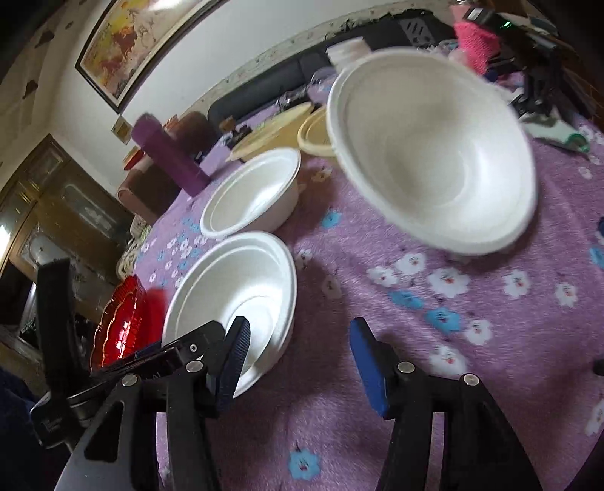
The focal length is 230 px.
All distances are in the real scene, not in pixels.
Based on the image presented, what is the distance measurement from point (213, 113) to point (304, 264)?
174.4 centimetres

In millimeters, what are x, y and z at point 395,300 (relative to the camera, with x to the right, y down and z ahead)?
(61, 25, 137)

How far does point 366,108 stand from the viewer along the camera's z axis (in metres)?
0.12

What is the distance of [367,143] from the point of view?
129mm

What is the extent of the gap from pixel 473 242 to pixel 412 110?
112mm

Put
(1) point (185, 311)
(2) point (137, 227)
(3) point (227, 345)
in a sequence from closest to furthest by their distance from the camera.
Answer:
(3) point (227, 345) → (1) point (185, 311) → (2) point (137, 227)

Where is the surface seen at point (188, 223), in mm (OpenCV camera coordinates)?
(-203, -69, 391)

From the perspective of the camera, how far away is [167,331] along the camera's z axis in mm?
175

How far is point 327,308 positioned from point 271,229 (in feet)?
0.33

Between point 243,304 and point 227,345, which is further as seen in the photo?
point 243,304

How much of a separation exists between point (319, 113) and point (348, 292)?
0.751 feet

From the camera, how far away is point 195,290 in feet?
0.64

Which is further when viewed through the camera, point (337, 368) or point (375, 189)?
point (337, 368)

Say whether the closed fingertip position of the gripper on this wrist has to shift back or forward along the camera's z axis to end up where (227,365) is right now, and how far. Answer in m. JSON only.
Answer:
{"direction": "back", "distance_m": 0.047}

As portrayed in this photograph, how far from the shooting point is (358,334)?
10.3cm

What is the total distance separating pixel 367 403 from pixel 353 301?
0.07 metres

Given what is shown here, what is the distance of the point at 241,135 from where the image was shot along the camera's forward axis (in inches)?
14.35

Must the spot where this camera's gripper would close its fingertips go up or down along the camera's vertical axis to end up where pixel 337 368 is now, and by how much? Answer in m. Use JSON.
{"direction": "down", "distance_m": 0.031}

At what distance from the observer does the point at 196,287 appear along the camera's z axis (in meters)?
0.20

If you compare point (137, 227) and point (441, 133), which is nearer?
point (441, 133)

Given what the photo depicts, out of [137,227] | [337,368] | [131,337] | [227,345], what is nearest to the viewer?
[227,345]

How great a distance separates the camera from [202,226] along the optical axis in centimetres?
23.4

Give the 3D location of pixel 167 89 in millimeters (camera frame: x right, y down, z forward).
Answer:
(-1130, -1471, 1344)

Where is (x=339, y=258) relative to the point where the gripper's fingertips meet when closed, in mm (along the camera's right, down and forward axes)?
(30, -38, 48)

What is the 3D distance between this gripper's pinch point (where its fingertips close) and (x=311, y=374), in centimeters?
3.9

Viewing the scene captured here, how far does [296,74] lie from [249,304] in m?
1.47

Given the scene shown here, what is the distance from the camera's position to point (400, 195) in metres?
0.14
